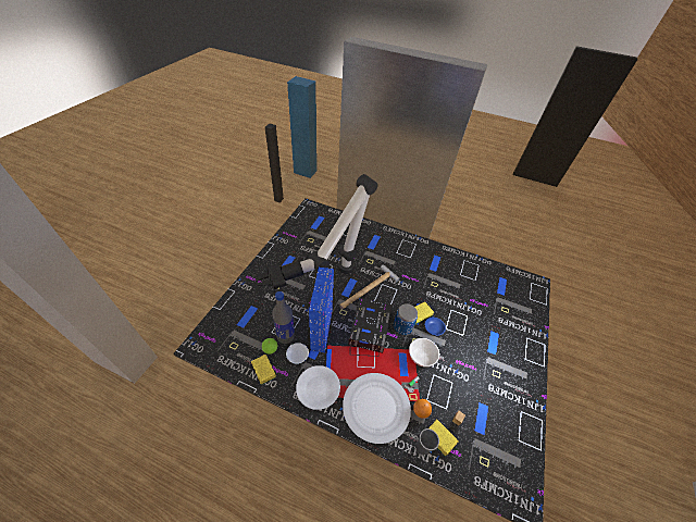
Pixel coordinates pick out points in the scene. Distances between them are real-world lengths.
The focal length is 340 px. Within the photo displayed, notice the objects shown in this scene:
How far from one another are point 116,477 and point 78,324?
2.677ft

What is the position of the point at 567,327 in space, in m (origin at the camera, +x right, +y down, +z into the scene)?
(1.577, 0.481, 2.433)

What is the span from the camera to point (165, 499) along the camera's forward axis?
164.2cm

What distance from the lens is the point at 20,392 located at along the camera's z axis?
1927 mm

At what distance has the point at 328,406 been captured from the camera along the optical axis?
1.249 m

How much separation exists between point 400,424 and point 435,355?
1.050ft

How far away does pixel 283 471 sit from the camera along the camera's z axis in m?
1.749

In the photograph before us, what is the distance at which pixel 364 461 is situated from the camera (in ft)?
5.905

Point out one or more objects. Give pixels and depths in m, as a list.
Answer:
- sponge (263, 369): 1.318 m
- bottle (283, 320): 1.292 m
- plate (318, 387): 1.310 m
- cup (427, 440): 1.188 m

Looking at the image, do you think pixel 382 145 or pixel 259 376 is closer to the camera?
pixel 259 376

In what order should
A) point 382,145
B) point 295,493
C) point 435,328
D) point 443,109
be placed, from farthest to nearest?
point 382,145, point 443,109, point 295,493, point 435,328

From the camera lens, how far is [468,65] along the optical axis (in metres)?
1.790

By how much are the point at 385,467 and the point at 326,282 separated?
1169mm

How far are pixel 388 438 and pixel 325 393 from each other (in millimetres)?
279

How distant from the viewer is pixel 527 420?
1282 mm

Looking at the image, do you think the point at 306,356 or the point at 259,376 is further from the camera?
the point at 306,356

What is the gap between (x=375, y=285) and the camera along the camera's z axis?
1644 millimetres

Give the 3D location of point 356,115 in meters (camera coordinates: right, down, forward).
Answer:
(0.054, -0.954, 2.222)
